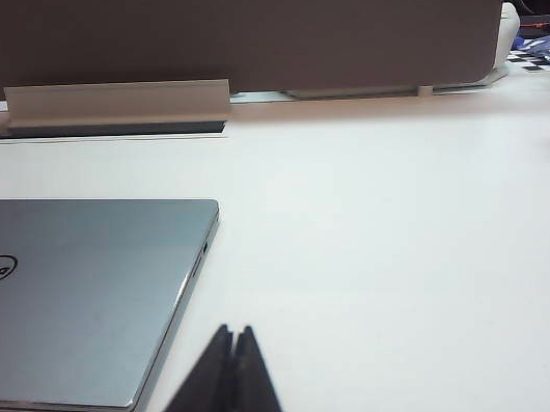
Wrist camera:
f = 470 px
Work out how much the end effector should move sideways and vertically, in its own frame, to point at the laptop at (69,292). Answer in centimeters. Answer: left: 15.1 cm, down: 18.3 cm
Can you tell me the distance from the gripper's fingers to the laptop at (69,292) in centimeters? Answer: 29.9 cm
